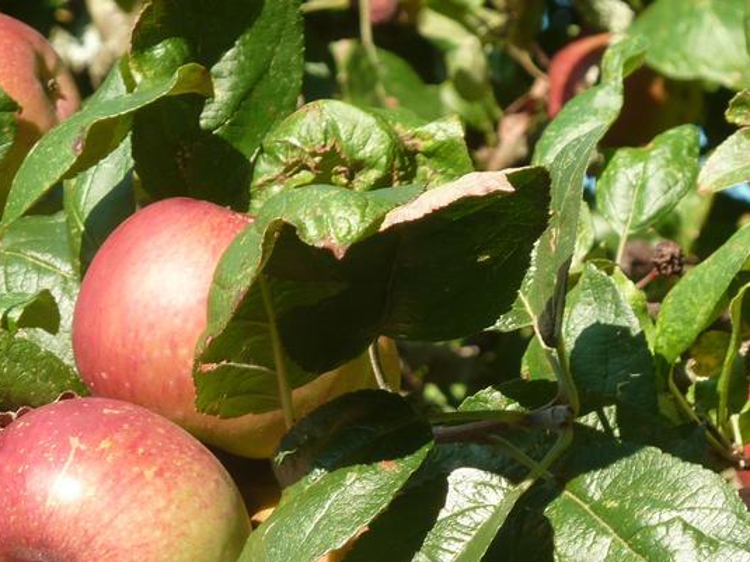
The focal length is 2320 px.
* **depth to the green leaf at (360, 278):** 50.5 centimeters
